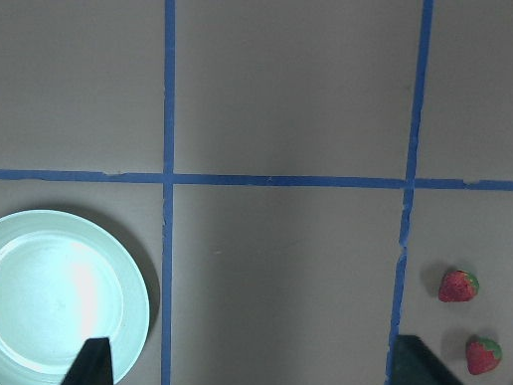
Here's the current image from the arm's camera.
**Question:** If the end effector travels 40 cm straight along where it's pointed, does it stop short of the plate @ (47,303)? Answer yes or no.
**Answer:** No

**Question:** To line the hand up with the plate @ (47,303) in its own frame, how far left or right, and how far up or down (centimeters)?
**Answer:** Left by 18.9 cm, down by 9.1 cm

